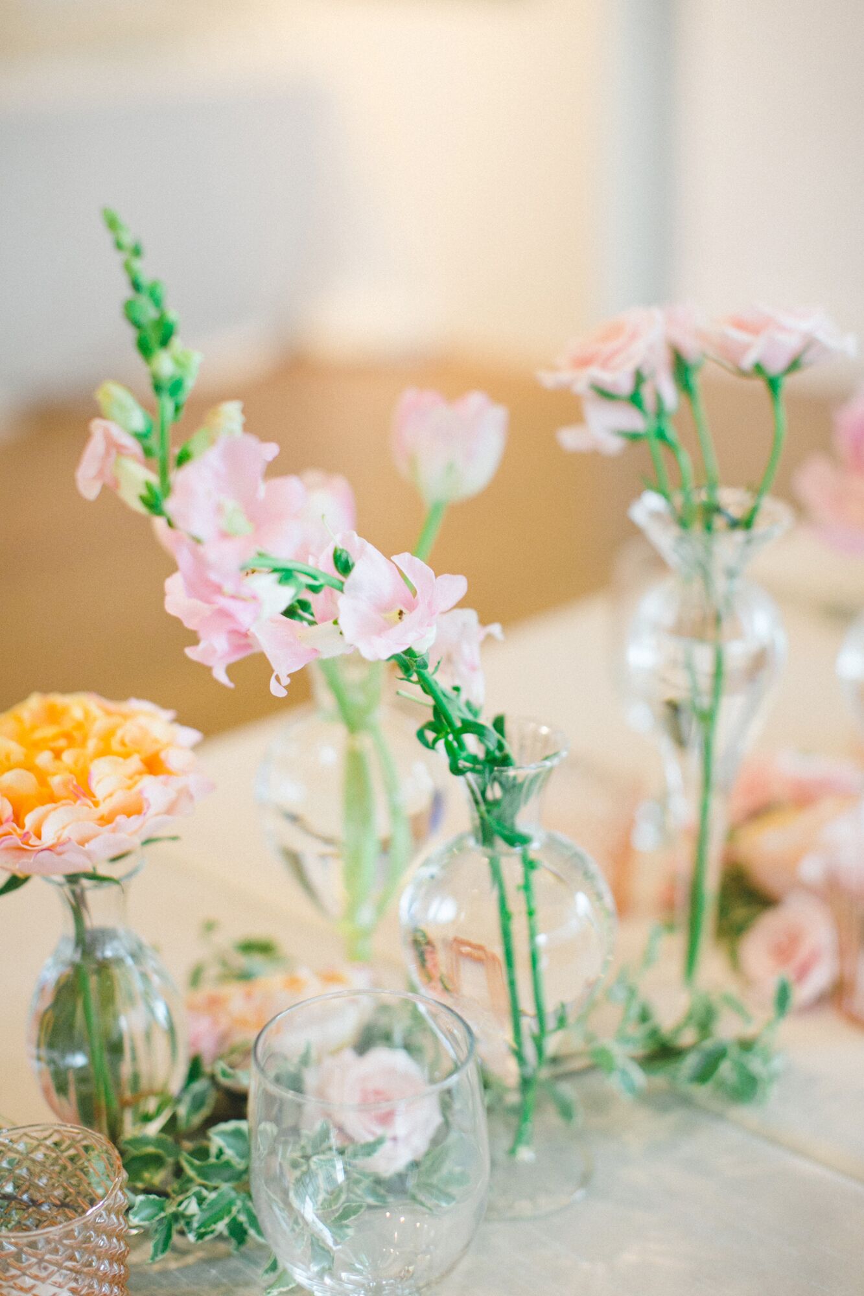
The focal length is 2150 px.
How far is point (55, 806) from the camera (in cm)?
64.1
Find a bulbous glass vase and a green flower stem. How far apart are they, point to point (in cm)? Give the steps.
Bulbous glass vase: at (516, 961), depth ≈ 66.7 cm
Green flower stem: at (703, 820), depth ≈ 79.1 cm
Gap in the image plane ≈ 8.1 cm
Depth gap = 79.1 - 66.7 = 12.4 cm
Distance = √(gap in the image plane² + depth gap²) = √(8.1² + 12.4²) = 14.8 cm
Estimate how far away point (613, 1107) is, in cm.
74.7
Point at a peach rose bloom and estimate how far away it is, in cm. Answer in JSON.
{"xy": [262, 1004], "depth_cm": 73.0}
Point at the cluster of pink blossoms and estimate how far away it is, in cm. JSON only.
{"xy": [312, 535], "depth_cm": 61.2}
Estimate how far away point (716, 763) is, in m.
0.786
